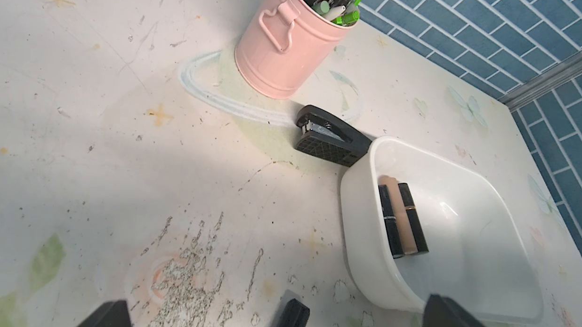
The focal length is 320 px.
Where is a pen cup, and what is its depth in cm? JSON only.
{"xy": [287, 41], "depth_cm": 31.3}
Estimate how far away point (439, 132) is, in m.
0.557
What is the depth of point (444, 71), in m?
0.699
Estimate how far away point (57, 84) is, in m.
0.254
